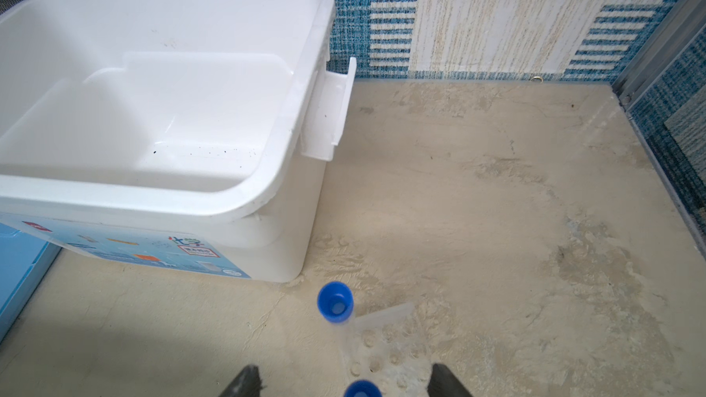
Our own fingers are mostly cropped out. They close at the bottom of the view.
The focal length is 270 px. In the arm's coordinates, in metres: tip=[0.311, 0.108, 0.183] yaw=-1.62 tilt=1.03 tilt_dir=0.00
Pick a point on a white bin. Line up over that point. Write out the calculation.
White bin: at (134, 191)
Going straight down, the gripper lands at: (343, 385)
Offset right in the picture ≈ -0.108 m
Offset up in the picture ≈ 0.085 m
Picture right, in the arm's axes = (cos(yaw), sin(yaw)) = (cos(-1.62), sin(-1.62)) = (-0.049, -0.999)
Picture up, in the arm's axes = (-sin(yaw), cos(yaw)) = (0.999, -0.049)
Move = offset right × picture right + offset up × picture up = -0.108 × (-0.049, -0.999) + 0.085 × (0.999, -0.049) = (0.090, 0.104) m
Target = tip + move = (0.311, 0.108) + (0.090, 0.104) = (0.401, 0.212) m
Distance to move = √(0.090² + 0.104²) = 0.138 m
Lined up already (within 0.02 m)? 0.138 ≥ 0.02, so no
